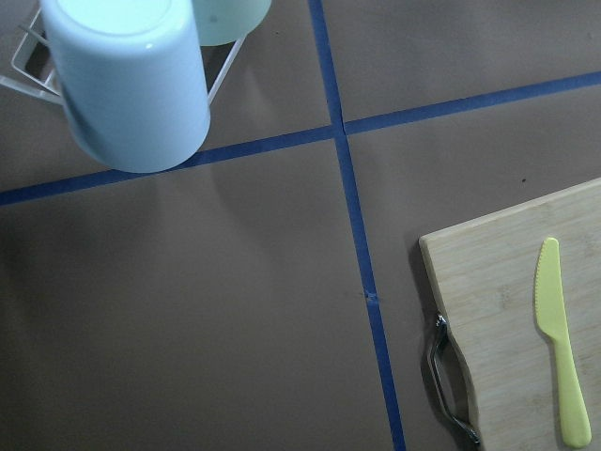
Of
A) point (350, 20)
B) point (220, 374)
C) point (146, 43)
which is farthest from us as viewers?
point (220, 374)

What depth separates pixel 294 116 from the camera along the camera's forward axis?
1.079 ft

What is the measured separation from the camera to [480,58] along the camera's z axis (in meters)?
0.332

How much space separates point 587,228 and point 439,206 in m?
0.114

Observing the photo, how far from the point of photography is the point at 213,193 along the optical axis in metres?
0.331

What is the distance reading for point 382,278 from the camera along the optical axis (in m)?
0.345

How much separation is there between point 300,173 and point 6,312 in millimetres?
247

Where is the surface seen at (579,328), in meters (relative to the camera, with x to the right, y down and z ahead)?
(0.220, 0.079, 0.344)

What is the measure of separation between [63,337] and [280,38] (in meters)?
0.280

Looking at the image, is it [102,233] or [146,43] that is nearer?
[146,43]

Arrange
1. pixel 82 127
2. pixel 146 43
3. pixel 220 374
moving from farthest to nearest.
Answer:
pixel 220 374, pixel 82 127, pixel 146 43

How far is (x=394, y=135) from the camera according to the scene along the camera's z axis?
334mm

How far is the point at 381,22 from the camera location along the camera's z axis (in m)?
0.325

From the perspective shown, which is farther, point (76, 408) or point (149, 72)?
point (76, 408)

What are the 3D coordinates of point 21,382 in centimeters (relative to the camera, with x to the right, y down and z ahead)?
(-21.6, 12.0, 33.6)

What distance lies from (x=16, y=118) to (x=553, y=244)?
0.412m

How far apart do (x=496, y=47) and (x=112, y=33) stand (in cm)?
28.3

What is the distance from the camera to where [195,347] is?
34.2 cm

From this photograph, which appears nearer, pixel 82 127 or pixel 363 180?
pixel 82 127

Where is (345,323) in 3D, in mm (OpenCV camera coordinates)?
(35, 76, 347)

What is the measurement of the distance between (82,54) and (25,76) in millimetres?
189

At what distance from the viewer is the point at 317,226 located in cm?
33.8

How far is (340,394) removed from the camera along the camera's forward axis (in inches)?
13.87
